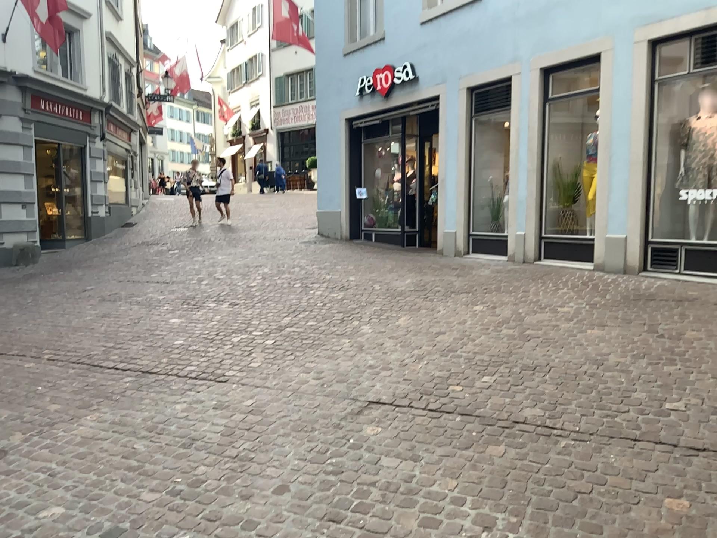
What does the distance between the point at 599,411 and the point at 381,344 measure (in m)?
1.95

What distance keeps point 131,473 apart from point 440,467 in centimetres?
158

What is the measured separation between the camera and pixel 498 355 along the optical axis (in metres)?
4.44

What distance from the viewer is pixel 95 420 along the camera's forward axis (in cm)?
385

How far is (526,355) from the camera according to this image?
4.39 m

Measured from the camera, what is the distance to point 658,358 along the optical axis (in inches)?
161

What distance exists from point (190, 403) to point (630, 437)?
2.69 metres

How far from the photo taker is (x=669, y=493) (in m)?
2.56

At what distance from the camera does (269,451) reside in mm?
3242

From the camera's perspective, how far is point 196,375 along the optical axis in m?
4.56

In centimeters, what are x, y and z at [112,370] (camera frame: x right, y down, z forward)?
(-196, 82, 488)

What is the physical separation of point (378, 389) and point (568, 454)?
138cm

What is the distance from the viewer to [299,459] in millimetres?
3121

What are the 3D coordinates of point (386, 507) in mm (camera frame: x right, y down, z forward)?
(149, 1045, 2621)

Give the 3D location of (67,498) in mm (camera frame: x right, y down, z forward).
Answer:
(-1380, 1110, 2887)

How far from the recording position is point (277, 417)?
368cm
